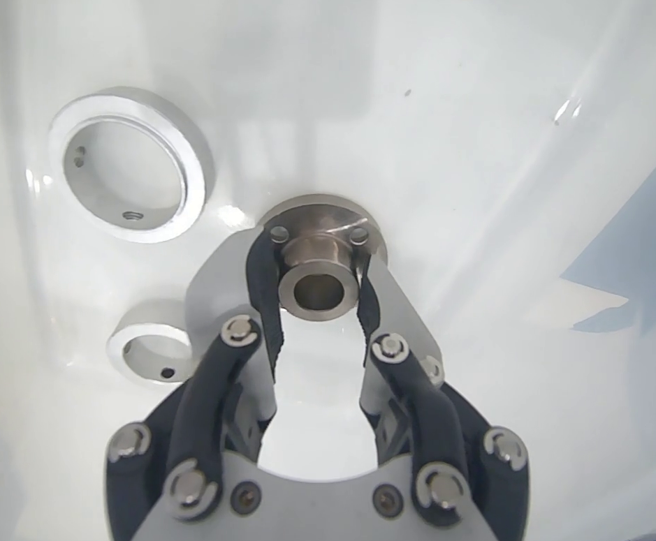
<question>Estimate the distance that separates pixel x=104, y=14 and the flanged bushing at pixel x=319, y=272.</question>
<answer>4.1 inches</answer>
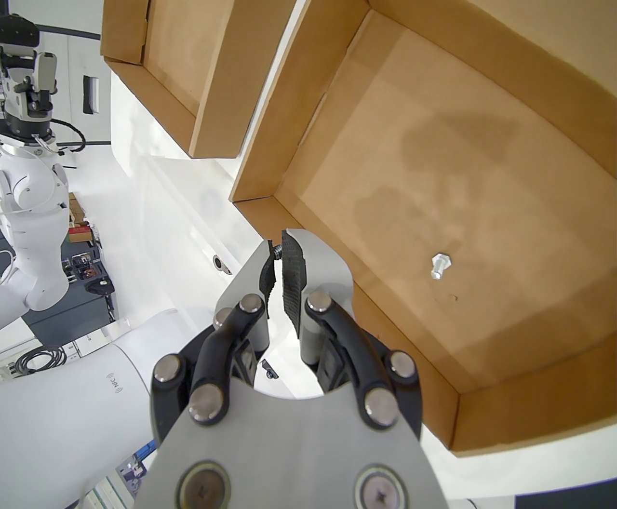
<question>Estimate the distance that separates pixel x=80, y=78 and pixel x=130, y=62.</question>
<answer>19.9 inches</answer>
